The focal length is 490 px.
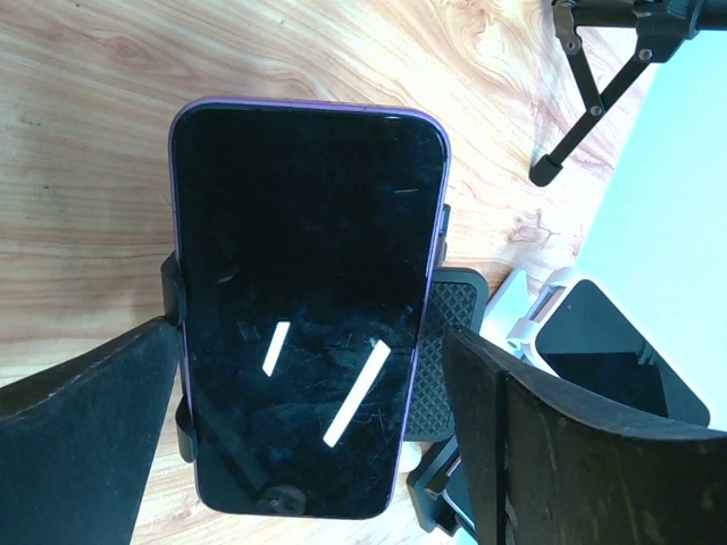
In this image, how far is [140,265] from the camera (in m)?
0.156

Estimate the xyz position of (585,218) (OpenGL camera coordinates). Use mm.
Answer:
(213, 52, -484)

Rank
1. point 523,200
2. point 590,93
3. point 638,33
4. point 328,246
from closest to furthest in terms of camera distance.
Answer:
point 328,246 < point 638,33 < point 590,93 < point 523,200

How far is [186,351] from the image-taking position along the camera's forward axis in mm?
136

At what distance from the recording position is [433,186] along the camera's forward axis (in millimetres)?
121

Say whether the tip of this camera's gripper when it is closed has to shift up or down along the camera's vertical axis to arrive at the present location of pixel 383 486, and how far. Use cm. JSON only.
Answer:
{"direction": "down", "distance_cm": 5.4}

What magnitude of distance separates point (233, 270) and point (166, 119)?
0.057 m

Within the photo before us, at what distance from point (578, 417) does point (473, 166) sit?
233mm

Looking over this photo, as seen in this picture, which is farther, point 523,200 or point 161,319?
point 523,200

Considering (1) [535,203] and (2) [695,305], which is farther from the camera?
(2) [695,305]

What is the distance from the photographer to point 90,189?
0.443ft

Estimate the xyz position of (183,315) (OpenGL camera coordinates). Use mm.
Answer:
(-49, -12, -129)

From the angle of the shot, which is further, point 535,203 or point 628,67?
point 535,203

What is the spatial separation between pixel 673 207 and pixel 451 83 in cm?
37.9

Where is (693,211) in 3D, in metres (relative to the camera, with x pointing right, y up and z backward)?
(0.325, 0.060, -0.502)

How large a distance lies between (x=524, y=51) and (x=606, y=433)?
0.901ft

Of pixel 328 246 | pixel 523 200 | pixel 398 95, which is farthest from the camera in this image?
pixel 523 200

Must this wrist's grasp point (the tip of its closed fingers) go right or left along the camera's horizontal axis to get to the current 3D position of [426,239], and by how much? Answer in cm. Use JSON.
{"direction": "right", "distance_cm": 3.3}

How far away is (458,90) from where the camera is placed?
0.253 meters

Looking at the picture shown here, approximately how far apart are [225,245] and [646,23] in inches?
9.68

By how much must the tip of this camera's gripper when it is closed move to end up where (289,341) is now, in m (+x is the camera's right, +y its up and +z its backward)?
(-0.003, -0.002, 0.014)

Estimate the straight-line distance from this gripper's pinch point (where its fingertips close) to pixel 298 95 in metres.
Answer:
0.088

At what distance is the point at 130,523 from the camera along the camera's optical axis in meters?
0.112

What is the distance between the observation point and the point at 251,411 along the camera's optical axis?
0.471ft

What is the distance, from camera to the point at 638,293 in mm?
528

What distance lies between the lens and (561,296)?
343 millimetres

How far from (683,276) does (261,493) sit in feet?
1.635
